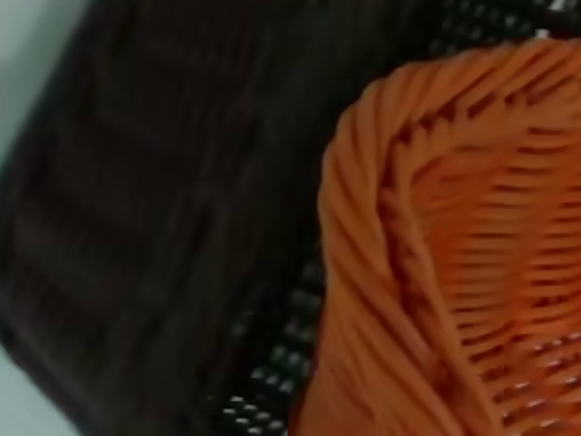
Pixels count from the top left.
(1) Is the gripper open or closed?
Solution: No gripper fingers can be made out clearly, so it isn't possible to tell.
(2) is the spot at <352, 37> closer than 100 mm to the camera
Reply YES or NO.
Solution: NO
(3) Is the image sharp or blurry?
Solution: Somewhat blurry
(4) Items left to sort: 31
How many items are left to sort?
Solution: 31 items
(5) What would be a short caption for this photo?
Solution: Close-up of an orange woven basket
